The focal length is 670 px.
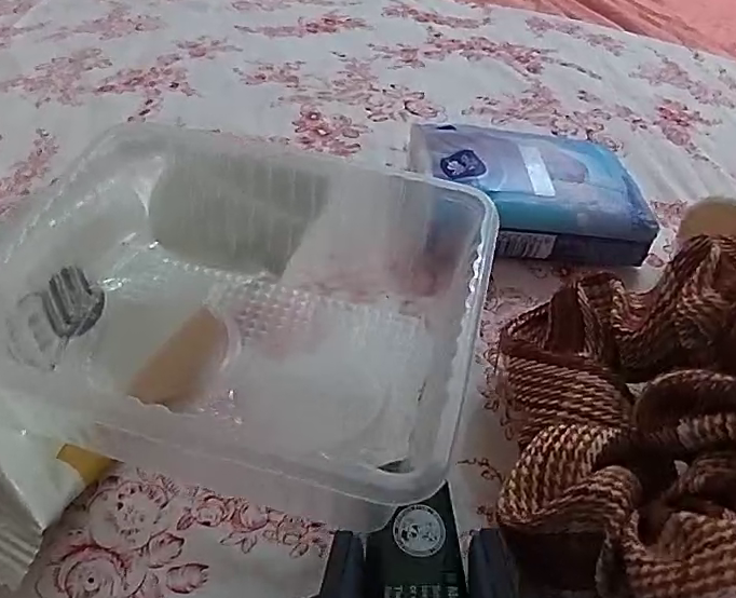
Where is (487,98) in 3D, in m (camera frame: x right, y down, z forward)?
(0.051, -0.090, 0.285)

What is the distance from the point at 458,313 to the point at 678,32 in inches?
59.13

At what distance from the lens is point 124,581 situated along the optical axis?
116 mm

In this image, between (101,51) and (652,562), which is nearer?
(652,562)

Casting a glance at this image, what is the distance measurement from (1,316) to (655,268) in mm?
191

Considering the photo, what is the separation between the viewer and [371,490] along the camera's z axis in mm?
124

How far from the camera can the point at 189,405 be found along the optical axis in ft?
0.489

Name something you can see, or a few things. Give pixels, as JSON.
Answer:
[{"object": "clear plastic tray", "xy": [249, 310]}]

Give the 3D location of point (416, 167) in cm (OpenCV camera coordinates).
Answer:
(1.5, -4.3, 21.6)

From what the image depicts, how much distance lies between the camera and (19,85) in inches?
10.60

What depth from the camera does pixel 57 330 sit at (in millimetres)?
140

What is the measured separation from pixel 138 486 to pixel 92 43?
0.857 feet

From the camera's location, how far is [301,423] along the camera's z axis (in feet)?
0.488

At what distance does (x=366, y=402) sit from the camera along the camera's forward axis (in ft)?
0.510

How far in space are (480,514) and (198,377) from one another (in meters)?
0.073

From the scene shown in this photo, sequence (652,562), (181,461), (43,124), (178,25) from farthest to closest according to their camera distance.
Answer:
(178,25)
(43,124)
(181,461)
(652,562)

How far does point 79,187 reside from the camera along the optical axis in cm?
15.5

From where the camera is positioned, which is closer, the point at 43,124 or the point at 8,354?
the point at 8,354
